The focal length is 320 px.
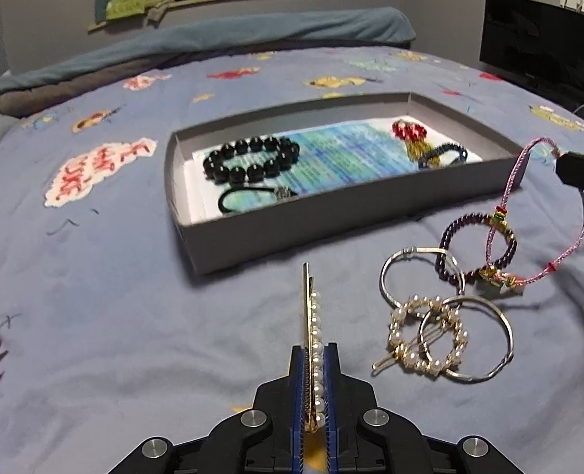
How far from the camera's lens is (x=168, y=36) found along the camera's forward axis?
919 millimetres

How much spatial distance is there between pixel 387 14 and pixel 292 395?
1.421 m

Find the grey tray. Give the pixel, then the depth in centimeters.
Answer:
[316,225], 19.3 centimeters

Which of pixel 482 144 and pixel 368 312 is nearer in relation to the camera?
pixel 368 312

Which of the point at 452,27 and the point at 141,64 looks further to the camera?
the point at 452,27

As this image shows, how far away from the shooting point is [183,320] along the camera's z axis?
16.2 centimetres

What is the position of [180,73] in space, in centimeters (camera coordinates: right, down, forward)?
(-32.8, -48.4, 81.5)

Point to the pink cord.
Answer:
[514, 178]

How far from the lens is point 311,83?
559 mm

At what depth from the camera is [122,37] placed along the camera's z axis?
1.639 meters

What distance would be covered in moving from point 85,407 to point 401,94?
17.14 inches

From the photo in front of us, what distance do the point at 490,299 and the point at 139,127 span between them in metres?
0.498

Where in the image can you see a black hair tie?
(243, 199)

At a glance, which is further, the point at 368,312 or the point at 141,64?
the point at 141,64

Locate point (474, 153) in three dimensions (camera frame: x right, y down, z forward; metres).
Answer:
(0.192, -0.096, 0.298)

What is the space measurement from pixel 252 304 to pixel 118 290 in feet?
0.303

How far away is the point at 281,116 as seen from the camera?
338 millimetres

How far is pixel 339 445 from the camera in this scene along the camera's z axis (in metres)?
0.066

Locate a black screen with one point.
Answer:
[543, 46]

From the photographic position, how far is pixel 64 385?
125 millimetres

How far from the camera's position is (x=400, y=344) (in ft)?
0.439

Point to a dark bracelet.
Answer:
(444, 155)

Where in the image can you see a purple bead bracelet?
(449,235)
